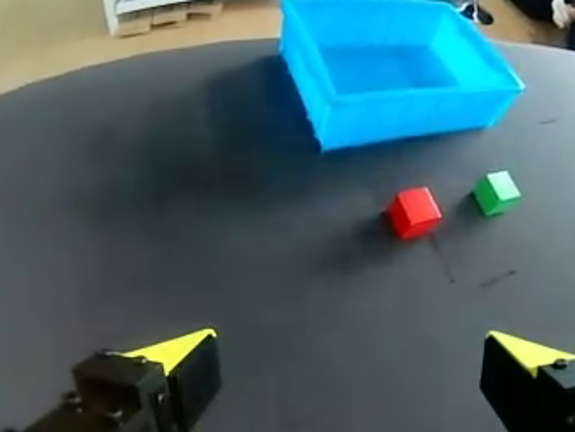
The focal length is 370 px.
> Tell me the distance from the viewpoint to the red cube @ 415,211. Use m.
around 0.274 m
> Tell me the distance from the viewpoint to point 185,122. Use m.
around 0.340 m
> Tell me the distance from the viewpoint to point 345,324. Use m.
around 0.258 m
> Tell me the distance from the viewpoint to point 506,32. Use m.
around 1.848 m
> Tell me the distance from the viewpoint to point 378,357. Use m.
around 0.247 m
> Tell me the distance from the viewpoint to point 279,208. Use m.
around 0.302 m
